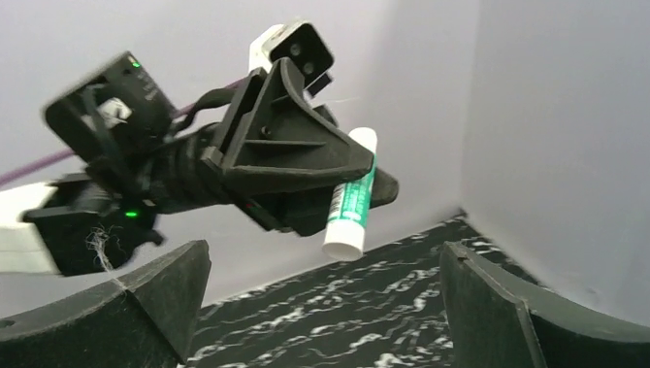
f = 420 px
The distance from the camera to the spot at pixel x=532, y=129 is 75.3 centimeters.
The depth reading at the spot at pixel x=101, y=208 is 30.5 centimeters.
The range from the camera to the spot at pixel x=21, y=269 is 32.5 centimeters.
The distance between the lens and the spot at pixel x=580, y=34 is 62.9 centimeters.
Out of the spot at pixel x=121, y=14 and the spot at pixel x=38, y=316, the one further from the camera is the spot at pixel x=121, y=14.
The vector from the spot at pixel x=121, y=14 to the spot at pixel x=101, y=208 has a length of 38.4 centimeters.
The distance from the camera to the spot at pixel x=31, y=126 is 59.6 centimeters.
